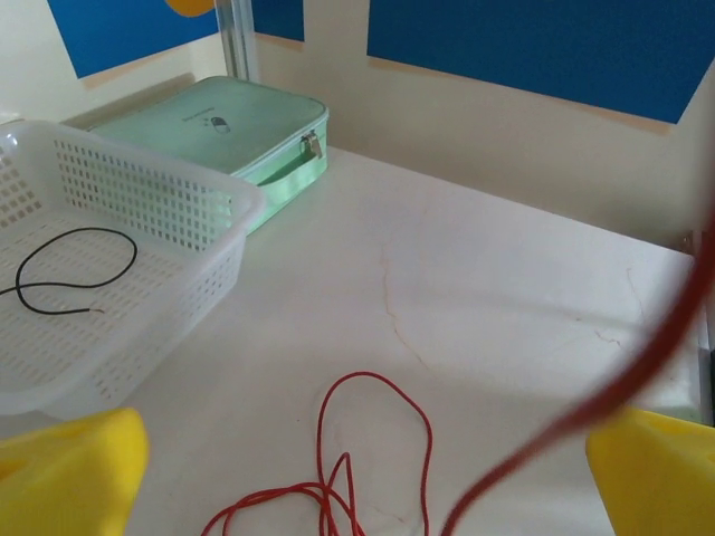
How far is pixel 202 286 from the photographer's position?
0.37 metres

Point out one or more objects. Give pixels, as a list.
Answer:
- blurred red strand (626, 385)

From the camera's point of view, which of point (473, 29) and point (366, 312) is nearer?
point (366, 312)

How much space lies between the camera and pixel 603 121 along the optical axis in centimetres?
54.9

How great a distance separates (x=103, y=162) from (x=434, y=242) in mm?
385

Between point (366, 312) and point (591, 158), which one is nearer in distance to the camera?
point (366, 312)

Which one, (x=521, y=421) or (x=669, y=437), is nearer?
(x=669, y=437)

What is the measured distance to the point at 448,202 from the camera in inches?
23.46

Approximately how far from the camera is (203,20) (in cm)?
67.4

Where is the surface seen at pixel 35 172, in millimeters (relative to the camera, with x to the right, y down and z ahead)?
(-378, -111, 508)

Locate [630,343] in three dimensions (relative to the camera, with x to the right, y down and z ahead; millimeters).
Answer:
(268, 75, 429)

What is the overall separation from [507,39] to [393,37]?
0.16 meters

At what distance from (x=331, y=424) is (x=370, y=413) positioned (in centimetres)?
3.4

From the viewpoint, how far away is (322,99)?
28.86 inches

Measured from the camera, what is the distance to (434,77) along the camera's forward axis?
0.62 m

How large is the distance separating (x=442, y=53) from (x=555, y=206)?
27.2 centimetres

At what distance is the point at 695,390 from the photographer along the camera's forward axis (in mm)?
393

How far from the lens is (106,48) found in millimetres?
559
